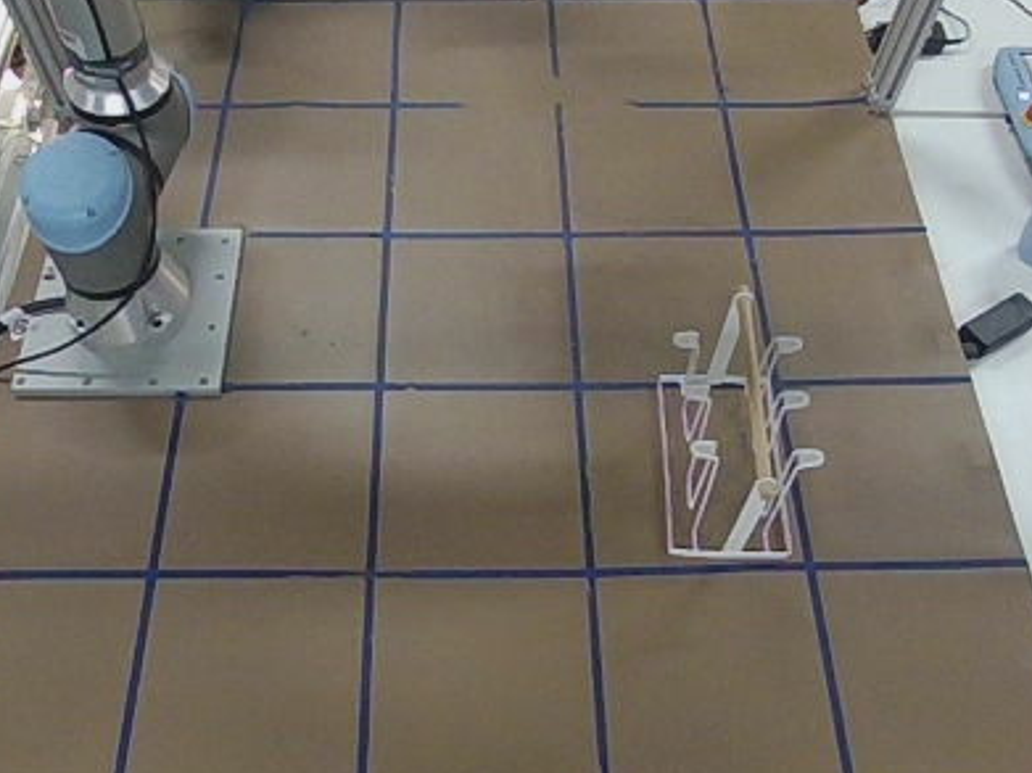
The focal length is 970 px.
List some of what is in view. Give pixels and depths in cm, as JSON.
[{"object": "aluminium frame post", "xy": [922, 17], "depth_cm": 126.3}, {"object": "black power adapter", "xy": [1017, 315], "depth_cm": 130.2}, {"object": "white wire cup rack", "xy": [727, 478], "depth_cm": 111.7}]
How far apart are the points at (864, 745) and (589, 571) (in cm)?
32.1
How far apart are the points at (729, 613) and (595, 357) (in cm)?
35.1
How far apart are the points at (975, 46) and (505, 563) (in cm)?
121.7
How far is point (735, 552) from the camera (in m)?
1.058
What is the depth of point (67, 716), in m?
0.990
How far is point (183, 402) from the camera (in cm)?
117.5
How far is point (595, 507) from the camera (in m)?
1.102
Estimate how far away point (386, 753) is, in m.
0.970
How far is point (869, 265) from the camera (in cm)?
126.6
